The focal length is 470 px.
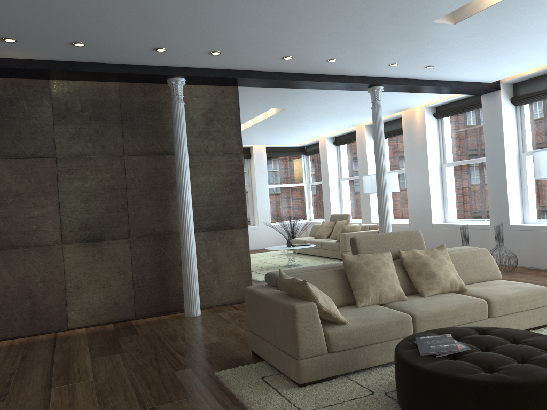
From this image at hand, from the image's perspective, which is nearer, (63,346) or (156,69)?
(63,346)

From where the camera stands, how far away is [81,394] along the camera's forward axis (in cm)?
348

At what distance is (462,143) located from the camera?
9.02m

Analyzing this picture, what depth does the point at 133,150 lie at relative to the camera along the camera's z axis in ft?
19.0

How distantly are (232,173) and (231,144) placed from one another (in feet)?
1.24

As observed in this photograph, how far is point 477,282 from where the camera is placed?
4596mm

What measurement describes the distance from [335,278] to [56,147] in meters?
3.58

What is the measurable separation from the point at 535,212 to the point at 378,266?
4.92 metres

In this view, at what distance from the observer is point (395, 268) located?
13.8 feet

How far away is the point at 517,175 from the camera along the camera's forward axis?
783 centimetres

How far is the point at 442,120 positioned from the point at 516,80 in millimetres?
1917

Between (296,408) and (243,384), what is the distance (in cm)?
59

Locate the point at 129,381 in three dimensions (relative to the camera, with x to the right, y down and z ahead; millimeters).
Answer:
(-1117, 1369, 3662)

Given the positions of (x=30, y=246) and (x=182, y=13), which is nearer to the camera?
(x=182, y=13)

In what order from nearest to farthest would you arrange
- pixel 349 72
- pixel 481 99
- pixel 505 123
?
pixel 349 72 → pixel 505 123 → pixel 481 99

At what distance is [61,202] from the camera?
215 inches

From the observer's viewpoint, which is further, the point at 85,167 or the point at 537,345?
the point at 85,167

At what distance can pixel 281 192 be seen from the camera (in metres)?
14.4

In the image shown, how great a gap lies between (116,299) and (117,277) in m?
0.26

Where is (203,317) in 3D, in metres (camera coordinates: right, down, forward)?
(-0.83, 1.34, 5.63)

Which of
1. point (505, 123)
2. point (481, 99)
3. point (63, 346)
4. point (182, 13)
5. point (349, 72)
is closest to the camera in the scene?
point (182, 13)

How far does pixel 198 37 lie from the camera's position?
4707mm

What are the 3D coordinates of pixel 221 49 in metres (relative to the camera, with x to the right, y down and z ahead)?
(-0.56, -1.68, 5.10)
